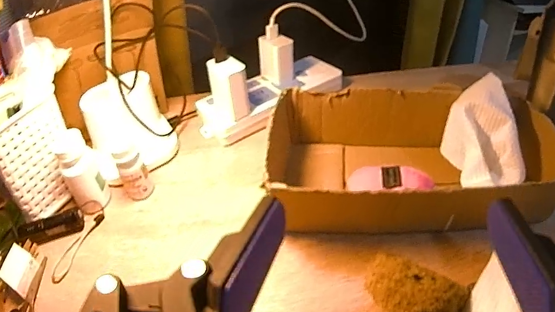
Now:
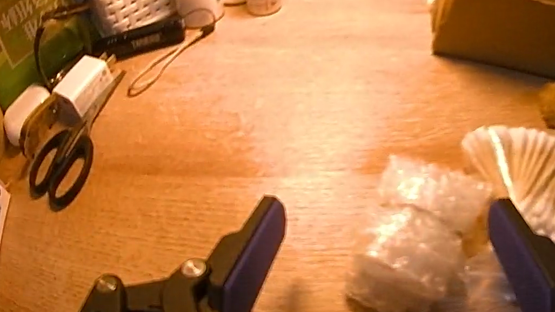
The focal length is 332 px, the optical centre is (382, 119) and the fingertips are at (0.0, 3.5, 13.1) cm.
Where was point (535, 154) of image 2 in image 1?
out of view
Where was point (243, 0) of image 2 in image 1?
[122, 183]
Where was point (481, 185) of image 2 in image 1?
out of view
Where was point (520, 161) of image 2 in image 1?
out of view
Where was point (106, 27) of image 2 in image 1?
[24, 214]
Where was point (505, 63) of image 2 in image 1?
[346, 230]
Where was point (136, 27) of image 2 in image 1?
[46, 214]
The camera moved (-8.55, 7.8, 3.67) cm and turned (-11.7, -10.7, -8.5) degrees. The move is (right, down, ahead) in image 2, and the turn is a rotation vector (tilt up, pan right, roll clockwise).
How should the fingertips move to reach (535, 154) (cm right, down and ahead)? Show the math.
Same point in image 1: out of view, so can't triangulate
Estimated depth ≈ 15.1 cm
Right of the camera ≈ 7.6 cm
Down from the camera ≈ 1.8 cm
Offset = (right, down, depth) − fingertips = (7.6, 1.8, 15.1) − (0.0, 3.5, 13.1) = (7.6, -1.7, 2.0) cm
Between the fingers? no
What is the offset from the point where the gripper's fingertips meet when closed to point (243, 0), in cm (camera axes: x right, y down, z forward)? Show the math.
Same point in image 1: (122, 183)
Lens distortion: too large to triangulate
Estimated depth ≈ 26.8 cm
Right of the camera ≈ -12.6 cm
Down from the camera ≈ -10.8 cm
Offset = (right, down, depth) − fingertips = (-12.6, -10.8, 26.8) − (0.0, 3.5, 13.1) = (-12.6, -14.3, 13.7) cm
Between the fingers? no
